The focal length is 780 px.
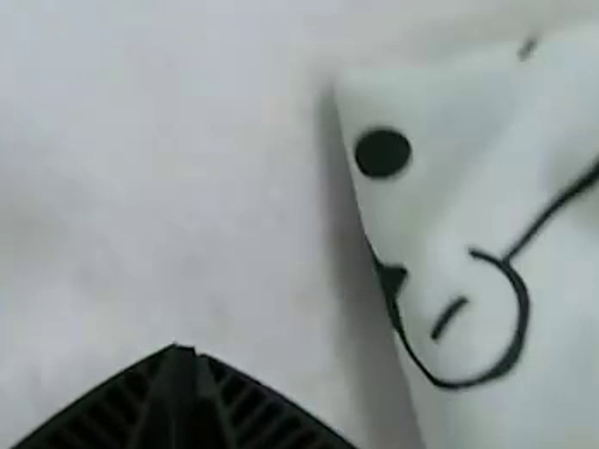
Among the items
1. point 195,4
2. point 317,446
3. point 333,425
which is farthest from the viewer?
point 333,425

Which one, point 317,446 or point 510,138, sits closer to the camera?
point 317,446

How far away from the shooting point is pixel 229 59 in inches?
5.91

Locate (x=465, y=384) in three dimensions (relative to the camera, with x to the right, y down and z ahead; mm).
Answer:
(34, 33, 162)

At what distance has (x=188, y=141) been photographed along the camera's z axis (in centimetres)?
15.4

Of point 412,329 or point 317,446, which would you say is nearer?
point 317,446

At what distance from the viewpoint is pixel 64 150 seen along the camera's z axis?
0.500 ft

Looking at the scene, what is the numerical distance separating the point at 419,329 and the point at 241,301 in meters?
0.037

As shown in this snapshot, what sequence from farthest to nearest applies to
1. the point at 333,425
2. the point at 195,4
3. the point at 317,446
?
the point at 333,425, the point at 195,4, the point at 317,446

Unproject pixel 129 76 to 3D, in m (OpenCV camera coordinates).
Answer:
(-0.033, -0.029, 0.149)

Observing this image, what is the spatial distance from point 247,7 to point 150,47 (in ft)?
0.065

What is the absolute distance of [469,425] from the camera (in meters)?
0.164

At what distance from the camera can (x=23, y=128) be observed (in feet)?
0.494

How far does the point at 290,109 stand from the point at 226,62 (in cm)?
1.5

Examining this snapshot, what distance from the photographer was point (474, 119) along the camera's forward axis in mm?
156

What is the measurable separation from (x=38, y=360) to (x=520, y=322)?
0.336 feet

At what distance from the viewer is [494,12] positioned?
0.498 ft

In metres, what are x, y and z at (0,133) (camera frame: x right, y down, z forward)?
(-0.059, -0.018, 0.150)

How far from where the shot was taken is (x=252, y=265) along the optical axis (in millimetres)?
162

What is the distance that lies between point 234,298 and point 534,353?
0.207 feet

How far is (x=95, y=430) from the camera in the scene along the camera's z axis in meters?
0.104

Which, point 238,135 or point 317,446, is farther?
point 238,135
